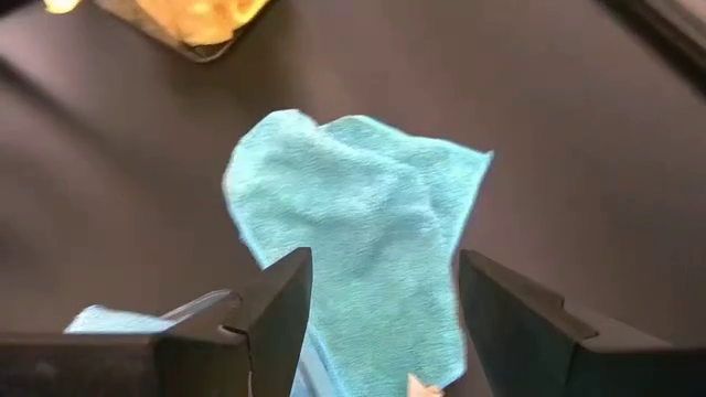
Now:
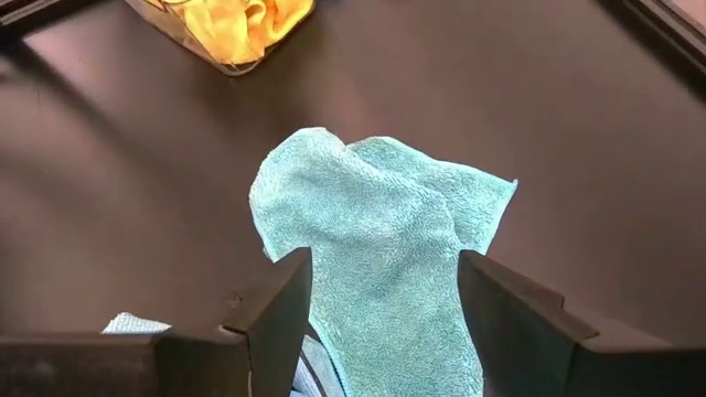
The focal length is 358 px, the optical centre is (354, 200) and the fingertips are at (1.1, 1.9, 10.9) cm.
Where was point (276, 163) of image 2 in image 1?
[248, 149]
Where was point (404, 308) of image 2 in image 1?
[385, 285]
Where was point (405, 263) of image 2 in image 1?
[383, 240]
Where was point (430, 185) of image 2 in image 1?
[405, 162]
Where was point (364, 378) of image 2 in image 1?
[349, 357]
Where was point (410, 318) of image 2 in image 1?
[391, 294]
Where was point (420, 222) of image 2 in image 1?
[395, 198]
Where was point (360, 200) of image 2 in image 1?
[335, 179]
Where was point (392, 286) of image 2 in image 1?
[371, 264]
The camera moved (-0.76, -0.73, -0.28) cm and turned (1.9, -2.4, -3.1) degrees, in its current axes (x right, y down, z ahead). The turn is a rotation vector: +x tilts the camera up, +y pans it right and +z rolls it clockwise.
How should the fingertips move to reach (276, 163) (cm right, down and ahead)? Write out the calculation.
Same point in image 1: (248, 149)
Lens distortion: small
Corrected for the turn = (248, 149) rotated by (-1.9, 2.4, 3.1) degrees = (267, 156)
Shift in x = 267 - 276 = -9 px, too small to triangulate
Depth by eye ≈ 33.5 cm
Right of the camera = (x - centre x) * depth / focal length = (276 - 354) * 33.5 / 358 = -7.3 cm
Down from the camera = (y - centre y) * depth / focal length = (163 - 200) * 33.5 / 358 = -3.5 cm
From the fingertips = (right, down, depth) - fingertips = (-7.3, -3.5, 33.5) - (1.1, 1.9, 10.9) = (-8.4, -5.4, 22.6) cm
Between the fingers? no
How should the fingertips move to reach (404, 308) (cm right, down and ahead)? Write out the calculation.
Same point in image 1: (385, 285)
Lens distortion: small
Corrected for the turn = (385, 285) rotated by (-1.9, 2.4, 3.1) degrees = (395, 300)
Shift in x = 395 - 404 = -9 px, too small to triangulate
Depth by eye ≈ 27.1 cm
Right of the camera = (x - centre x) * depth / focal length = (404 - 354) * 27.1 / 358 = 3.8 cm
Down from the camera = (y - centre y) * depth / focal length = (308 - 200) * 27.1 / 358 = 8.2 cm
From the fingertips = (right, down, depth) - fingertips = (3.8, 8.2, 27.1) - (1.1, 1.9, 10.9) = (2.7, 6.3, 16.2) cm
Between the fingers? no
